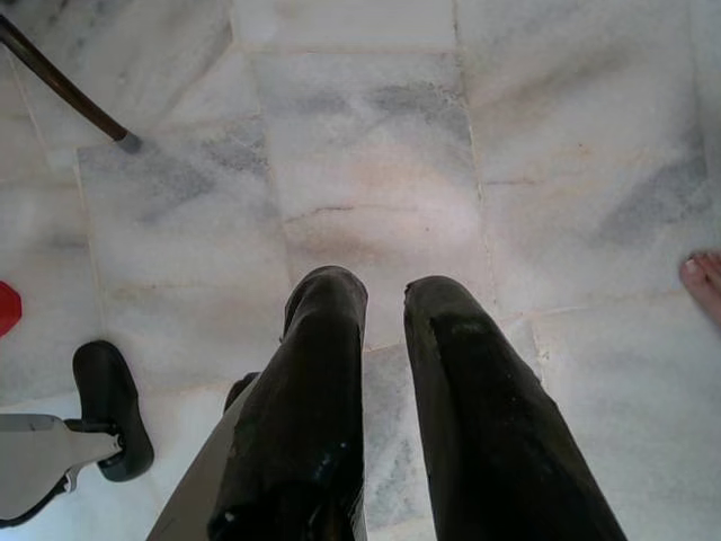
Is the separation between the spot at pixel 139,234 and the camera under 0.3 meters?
no
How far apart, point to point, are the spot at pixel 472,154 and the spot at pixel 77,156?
0.556 meters or so.
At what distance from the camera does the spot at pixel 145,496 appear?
Looks like 0.644 meters.
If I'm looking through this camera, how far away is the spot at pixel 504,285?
Looks like 0.633 meters.
